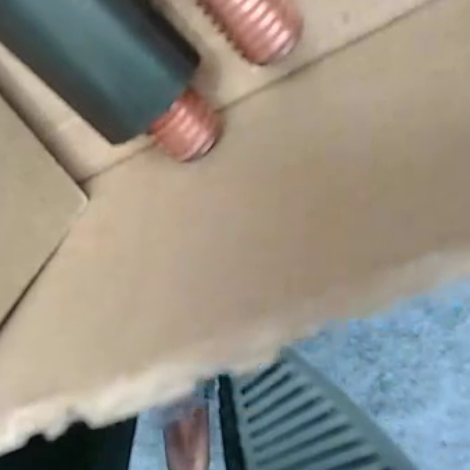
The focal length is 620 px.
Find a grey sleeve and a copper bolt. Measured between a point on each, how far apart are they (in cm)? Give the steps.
Grey sleeve: pixel (56, 17), depth ≈ 8.3 cm
Copper bolt: pixel (185, 440), depth ≈ 14.3 cm
Difference across the image ≈ 7.8 cm
Depth difference = 14.3 - 8.3 = 6.0 cm
Distance = √(difference across the image² + depth difference²) = √(7.8² + 6.0²) = 9.8 cm
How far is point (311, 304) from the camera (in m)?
0.066
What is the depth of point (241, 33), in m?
0.088
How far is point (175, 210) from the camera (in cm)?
9.2
